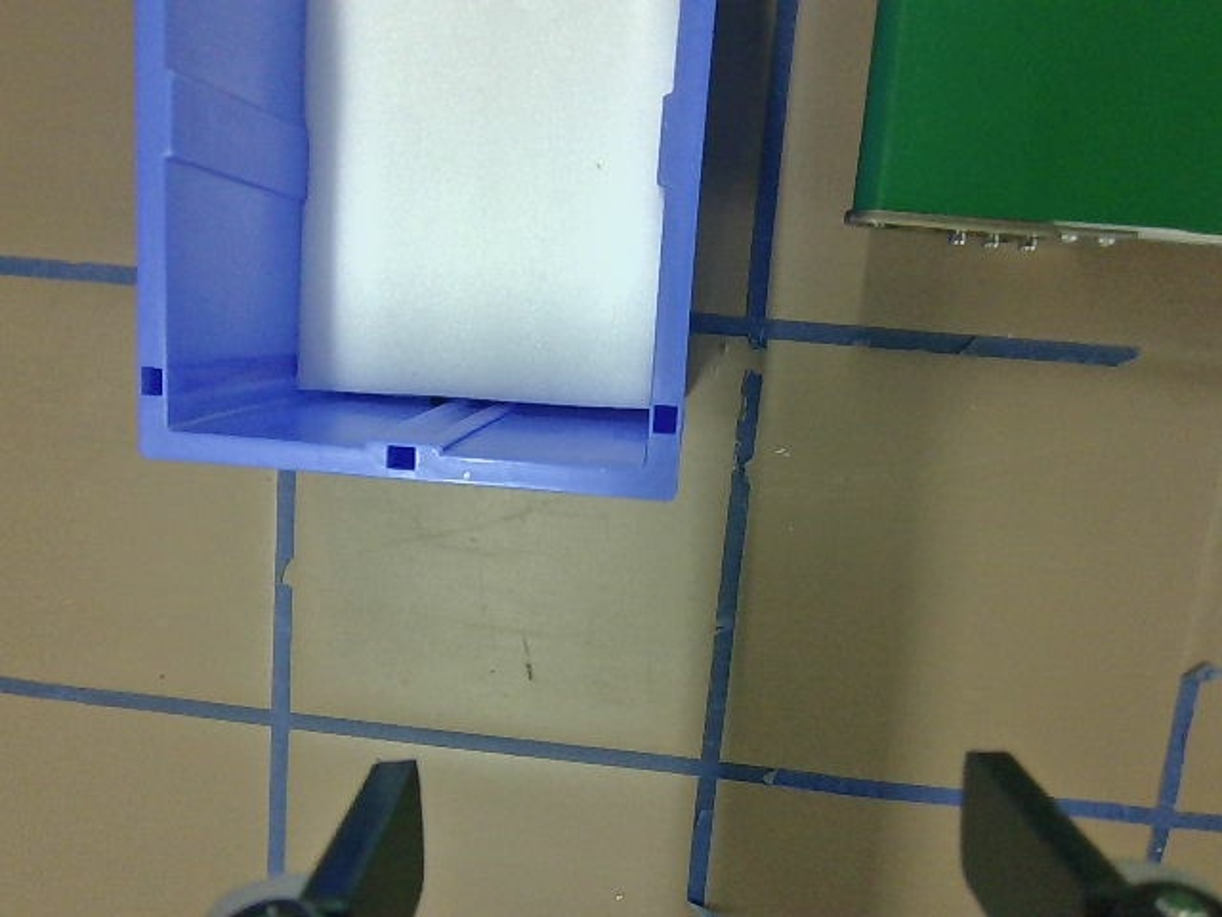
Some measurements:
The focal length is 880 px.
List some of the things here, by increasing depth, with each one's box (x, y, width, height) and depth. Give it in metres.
blue plastic bin: [137, 0, 579, 499]; 0.347 m
green metal box: [848, 0, 374, 246]; 0.351 m
white foam sheet: [300, 0, 380, 407]; 0.410 m

